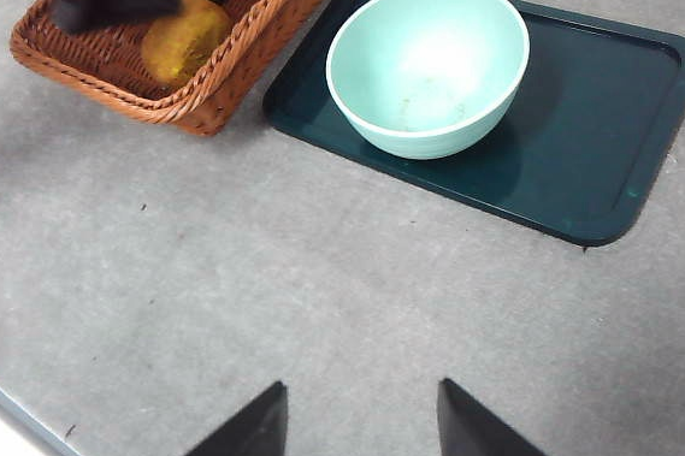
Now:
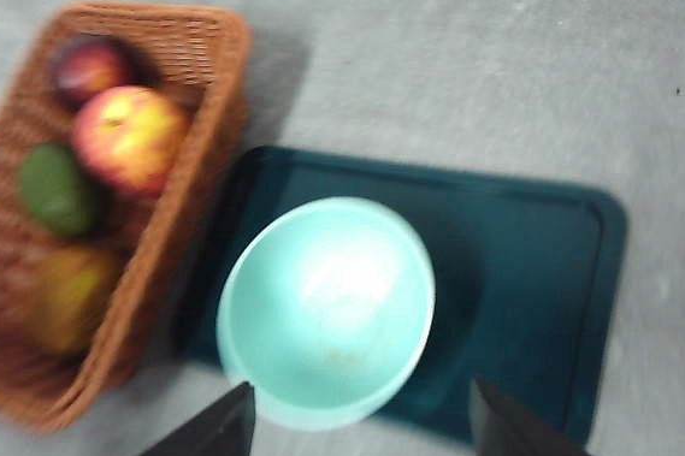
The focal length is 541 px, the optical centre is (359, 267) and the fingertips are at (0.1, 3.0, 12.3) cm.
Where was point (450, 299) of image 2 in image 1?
[527, 104]
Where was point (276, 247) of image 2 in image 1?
[384, 18]
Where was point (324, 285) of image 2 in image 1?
[417, 65]
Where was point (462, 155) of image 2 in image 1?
[561, 2]
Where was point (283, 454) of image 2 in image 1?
[345, 206]
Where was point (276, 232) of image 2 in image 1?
[389, 0]
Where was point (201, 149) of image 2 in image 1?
out of view
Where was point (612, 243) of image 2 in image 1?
out of view
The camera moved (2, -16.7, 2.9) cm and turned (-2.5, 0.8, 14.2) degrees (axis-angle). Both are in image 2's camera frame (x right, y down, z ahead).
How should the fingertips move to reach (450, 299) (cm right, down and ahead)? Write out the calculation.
Same point in image 1: (527, 104)
Lens distortion: small
With the camera's turn undone = (527, 104) rotated by (2.5, -0.8, -14.2) degrees = (473, 43)
Parallax in y = 43 - 299 = -256 px
Pixels from centre = 43 - 267 = -224 px
Depth = (focal length * move down - pixels from centre * move ahead) / parallax = (541 * (-16.7) - (-224) * 2.9) / (-256) = (-9034.7 - (-649.6)) / (-256) = -8385.1 / (-256) = 32.8 cm
Right of the camera = (x - centre x) * depth / focal length = (450 - 359) * 32.8 / 541 = 5.5 cm
Down from the camera = (y - centre y) * depth / focal length = (299 - 267) * 32.8 / 541 = 1.9 cm
From the fingertips = (right, down, depth) - fingertips = (5.5, 1.9, 32.8) - (0.1, 3.0, 12.3) = (5.4, -1.1, 20.5) cm
Between the fingers? no
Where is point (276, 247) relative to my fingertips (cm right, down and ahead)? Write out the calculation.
Same point in image 1: (384, 18)
Lens distortion: small
With the camera's turn undone = (384, 18) rotated by (2.5, -0.8, -14.2) degrees = (311, -9)
Parallax in y = -9 - 247 = -256 px
Pixels from centre = -9 - 267 = -276 px
Depth = (focal length * move down - pixels from centre * move ahead) / parallax = (541 * (-16.7) - (-276) * 2.9) / (-256) = (-9034.7 - (-800.4)) / (-256) = -8234.3 / (-256) = 32.2 cm
Right of the camera = (x - centre x) * depth / focal length = (276 - 359) * 32.2 / 541 = -4.9 cm
Down from the camera = (y - centre y) * depth / focal length = (247 - 267) * 32.2 / 541 = -1.2 cm
From the fingertips = (right, down, depth) - fingertips = (-4.9, -1.2, 32.2) - (0.1, 3.0, 12.3) = (-5.0, -4.2, 19.9) cm
Between the fingers? no
